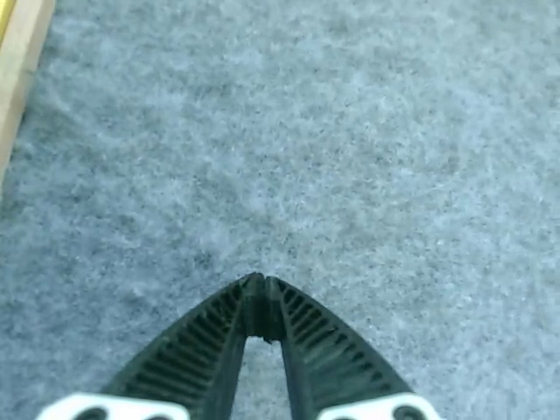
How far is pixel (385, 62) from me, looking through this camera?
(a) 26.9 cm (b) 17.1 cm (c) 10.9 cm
(b)
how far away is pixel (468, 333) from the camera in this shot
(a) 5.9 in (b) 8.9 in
(a)
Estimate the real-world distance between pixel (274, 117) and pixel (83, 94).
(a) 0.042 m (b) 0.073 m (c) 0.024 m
(b)
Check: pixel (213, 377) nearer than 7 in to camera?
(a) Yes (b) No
(a)
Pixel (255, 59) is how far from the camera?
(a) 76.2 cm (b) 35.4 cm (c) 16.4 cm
(c)
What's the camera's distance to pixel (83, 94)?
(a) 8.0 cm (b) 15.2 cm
(b)
